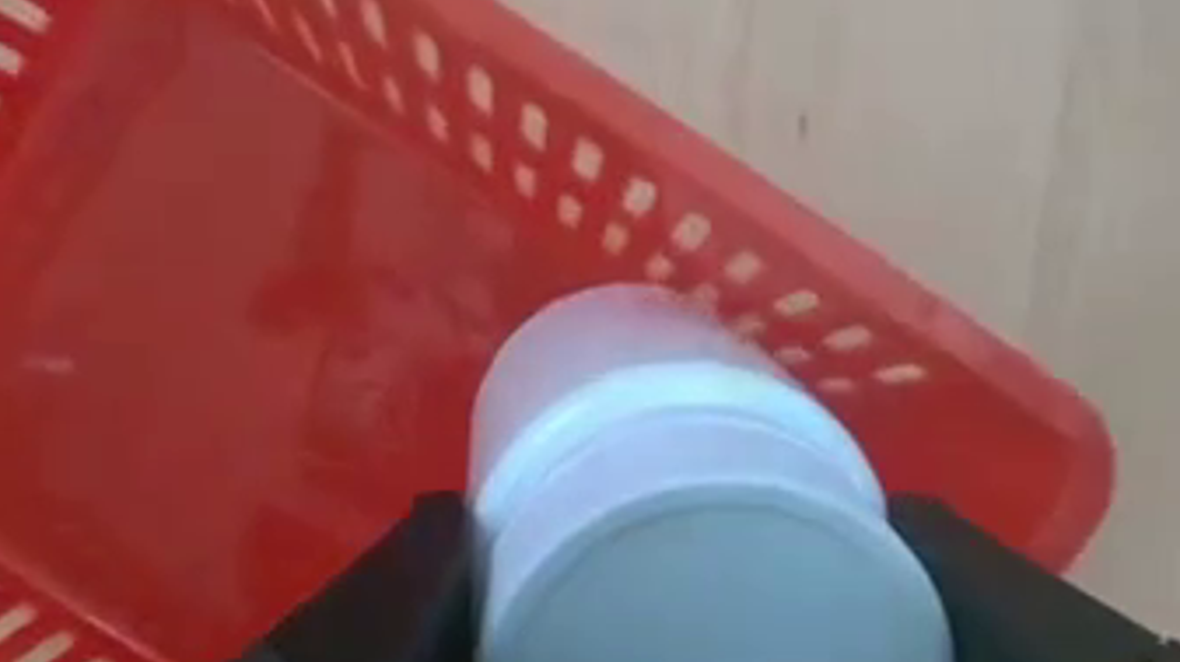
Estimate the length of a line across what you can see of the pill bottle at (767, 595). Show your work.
Actual size ≈ 3.3 cm
Opposite edges: (481, 604), (936, 590)
Size in pixels = √((936 − 481)² + (604 − 590)²) = 455 px
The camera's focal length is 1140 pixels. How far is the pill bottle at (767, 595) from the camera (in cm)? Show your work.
Depth = focal length × actual size / size in pixels = 1140 × 3.3 / 455 = 8.3 cm
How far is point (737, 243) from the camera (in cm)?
11.4
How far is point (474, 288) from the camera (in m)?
0.164
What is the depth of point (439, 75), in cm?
12.8
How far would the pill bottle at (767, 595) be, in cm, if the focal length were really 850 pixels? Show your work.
Depth = focal length × actual size / size in pixels = 850 × 3.3 / 455 = 6.2 cm
